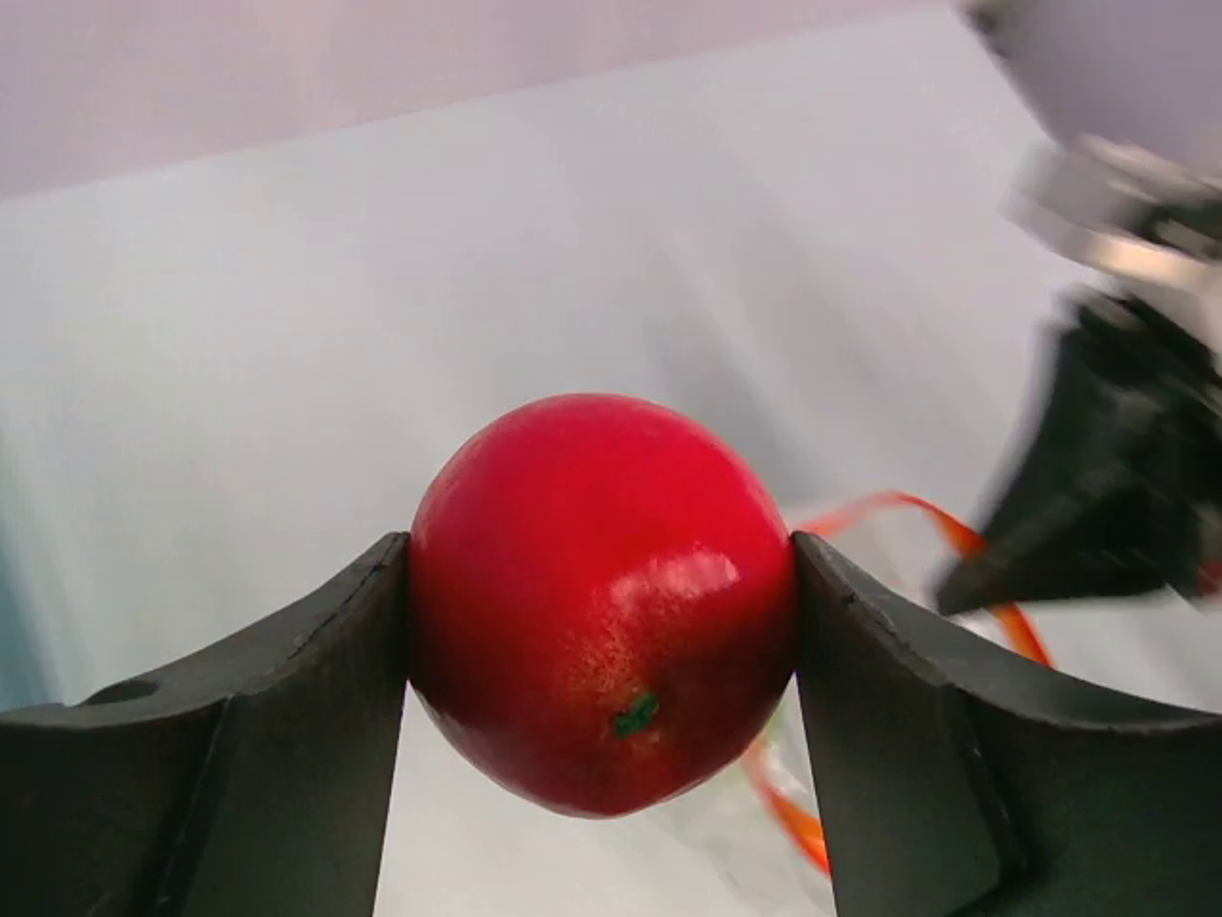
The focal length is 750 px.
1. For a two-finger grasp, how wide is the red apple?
6.4 cm
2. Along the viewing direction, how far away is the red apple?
10.9 cm
